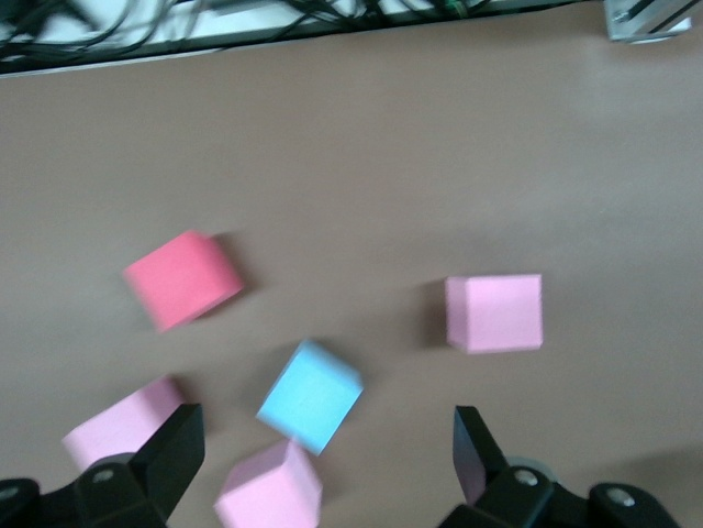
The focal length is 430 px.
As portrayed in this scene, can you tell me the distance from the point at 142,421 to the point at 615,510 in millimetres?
343

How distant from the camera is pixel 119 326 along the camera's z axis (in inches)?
15.56

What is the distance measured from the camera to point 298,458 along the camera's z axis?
15.24 inches

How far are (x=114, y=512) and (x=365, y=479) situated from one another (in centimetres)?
36.0

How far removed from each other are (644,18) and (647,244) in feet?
0.698

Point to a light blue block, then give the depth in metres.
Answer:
(311, 396), 0.345 metres

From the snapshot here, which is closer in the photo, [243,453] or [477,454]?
[477,454]

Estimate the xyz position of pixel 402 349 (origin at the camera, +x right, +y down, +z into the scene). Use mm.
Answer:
(46, 77, 409)

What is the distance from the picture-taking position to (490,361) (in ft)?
1.356

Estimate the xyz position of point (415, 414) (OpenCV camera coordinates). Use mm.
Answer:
(59, 140, 410)

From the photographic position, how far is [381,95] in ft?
1.334

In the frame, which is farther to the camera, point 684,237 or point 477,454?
point 684,237

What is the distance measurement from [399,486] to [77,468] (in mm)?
303

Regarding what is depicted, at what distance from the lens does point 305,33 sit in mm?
413

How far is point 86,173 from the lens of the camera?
39.3 cm

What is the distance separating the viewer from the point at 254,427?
40.2 centimetres

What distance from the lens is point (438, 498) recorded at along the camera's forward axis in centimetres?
41.1

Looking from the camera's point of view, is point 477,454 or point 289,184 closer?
point 477,454
